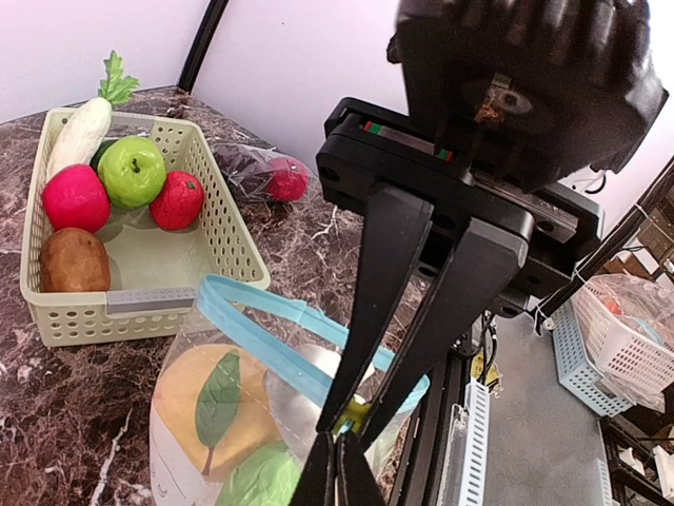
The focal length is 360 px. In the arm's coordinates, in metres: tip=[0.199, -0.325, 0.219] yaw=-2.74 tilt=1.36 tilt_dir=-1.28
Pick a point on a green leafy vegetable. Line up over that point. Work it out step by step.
Green leafy vegetable: pixel (218, 400)
Spot straight below the gripper: (271, 488)
Offset right in the image ≈ -0.026 m
Offset up in the image ≈ 0.035 m
Image right, in the arm's axes = (cos(yaw), sin(yaw)) = (cos(-2.74), sin(-2.74)) = (-0.920, -0.391)
Image up, in the arm's axes = (-sin(yaw), cos(yaw)) = (0.391, -0.920)
Move = offset right · image right + offset up · image up = -0.026 · (-0.920, -0.391) + 0.035 · (0.391, -0.920) = (0.038, -0.022) m
Target = tip + move = (0.199, -0.325) + (0.038, -0.022) = (0.237, -0.347) m
Length of the move = √(0.038² + (-0.022)²) = 0.044 m
Lined up before moving (within 0.02 m)? 0.044 ≥ 0.02, so no
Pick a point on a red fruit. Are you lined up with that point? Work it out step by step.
Red fruit: pixel (76, 200)
Spot straight below the gripper: (271, 488)
Offset right in the image ≈ -0.200 m
Offset up in the image ≈ 0.215 m
Image right, in the arm's axes = (cos(yaw), sin(yaw)) = (cos(-2.74), sin(-2.74)) = (-0.920, -0.391)
Image up, in the arm's axes = (-sin(yaw), cos(yaw)) = (0.391, -0.920)
Move = offset right · image right + offset up · image up = -0.200 · (-0.920, -0.391) + 0.215 · (0.391, -0.920) = (0.268, -0.120) m
Target = tip + move = (0.199, -0.325) + (0.268, -0.120) = (0.467, -0.445) m
Length of the move = √(0.268² + (-0.120)²) = 0.294 m
Lined up (within 0.02 m)? 0.294 ≥ 0.02, so no
